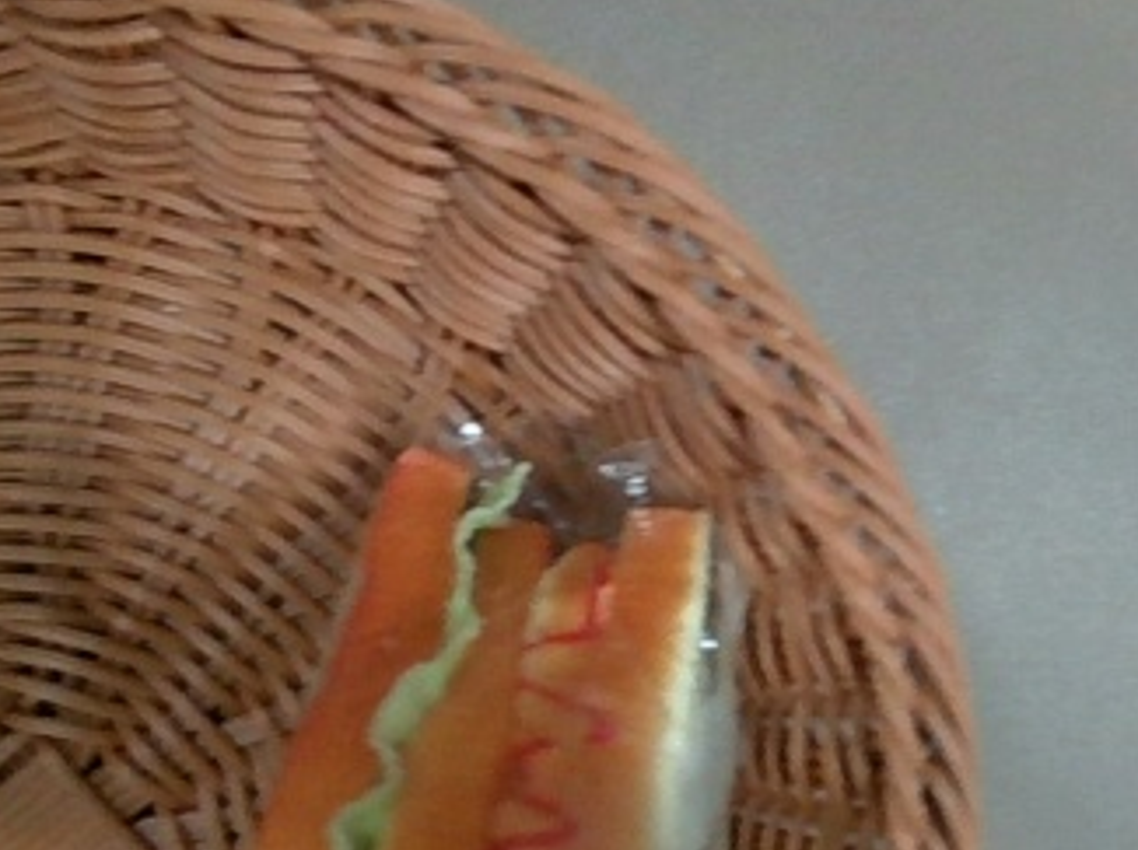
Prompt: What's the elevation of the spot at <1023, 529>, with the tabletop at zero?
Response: Its height is 0.000 metres.

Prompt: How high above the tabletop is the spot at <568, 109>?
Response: Its height is 0.052 metres.

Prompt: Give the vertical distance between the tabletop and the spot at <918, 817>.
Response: It's 0.056 metres up.

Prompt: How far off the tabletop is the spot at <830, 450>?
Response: Its height is 0.050 metres.

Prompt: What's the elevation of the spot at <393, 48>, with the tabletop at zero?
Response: It's 0.051 metres up.

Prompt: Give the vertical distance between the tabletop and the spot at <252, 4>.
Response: Its height is 0.052 metres.

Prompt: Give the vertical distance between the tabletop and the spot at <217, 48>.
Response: Its height is 0.045 metres.

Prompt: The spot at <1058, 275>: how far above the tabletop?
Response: Its height is 0.000 metres.

